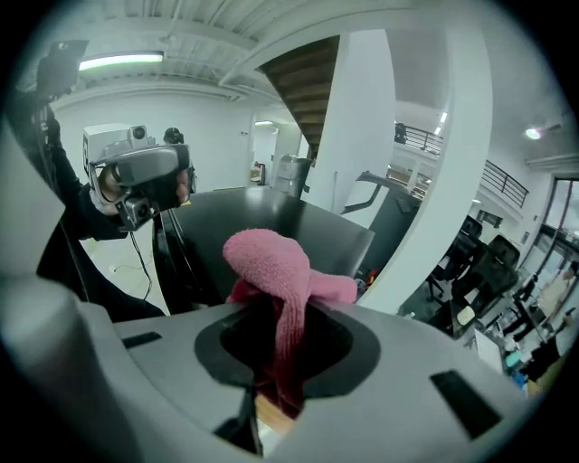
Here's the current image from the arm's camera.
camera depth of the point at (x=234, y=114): 2.539 m
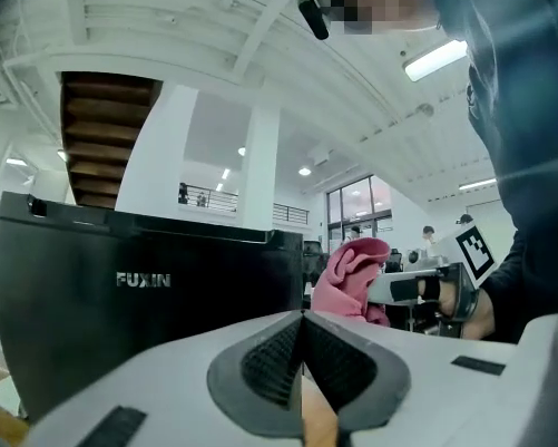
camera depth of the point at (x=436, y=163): 2.166 m
